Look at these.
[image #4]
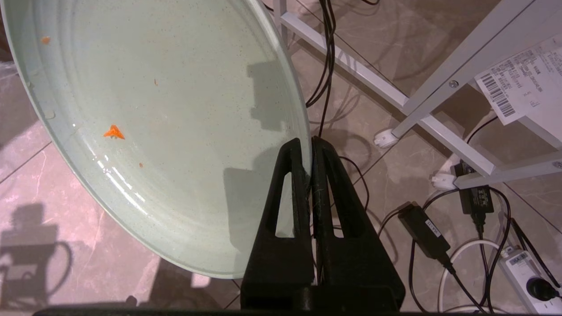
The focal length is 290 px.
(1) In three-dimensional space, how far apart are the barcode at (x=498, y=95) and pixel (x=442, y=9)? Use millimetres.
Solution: Roughly 506 millimeters.
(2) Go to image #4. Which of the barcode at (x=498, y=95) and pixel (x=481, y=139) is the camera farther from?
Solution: Pixel (x=481, y=139).
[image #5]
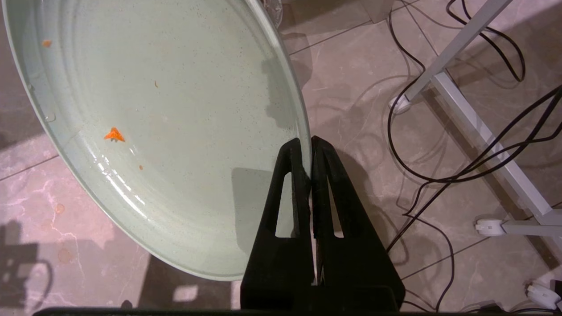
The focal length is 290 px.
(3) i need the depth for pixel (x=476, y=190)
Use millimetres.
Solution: Roughly 651 millimeters.
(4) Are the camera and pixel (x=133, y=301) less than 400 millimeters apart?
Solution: Nope.
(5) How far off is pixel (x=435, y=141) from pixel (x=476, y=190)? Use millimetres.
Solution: Roughly 143 millimeters.
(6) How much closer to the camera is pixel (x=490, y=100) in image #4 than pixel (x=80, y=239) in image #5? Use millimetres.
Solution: 280 millimeters.
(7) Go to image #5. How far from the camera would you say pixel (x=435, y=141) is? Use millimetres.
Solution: Roughly 676 millimeters.
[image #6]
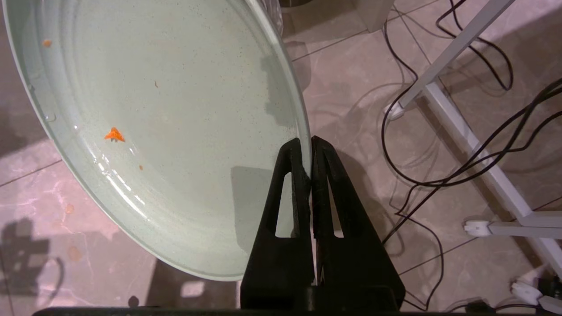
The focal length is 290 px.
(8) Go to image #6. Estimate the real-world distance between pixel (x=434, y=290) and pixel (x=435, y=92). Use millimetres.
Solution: Roughly 440 millimeters.
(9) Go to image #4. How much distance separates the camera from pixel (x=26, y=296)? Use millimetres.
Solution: Roughly 652 millimeters.
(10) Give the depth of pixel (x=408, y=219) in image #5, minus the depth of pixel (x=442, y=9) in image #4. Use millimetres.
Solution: -120 millimeters.
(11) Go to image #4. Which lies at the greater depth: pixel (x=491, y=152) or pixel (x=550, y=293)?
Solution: Pixel (x=491, y=152).
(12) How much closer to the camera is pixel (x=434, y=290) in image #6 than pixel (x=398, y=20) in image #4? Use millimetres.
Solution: 117 millimeters.
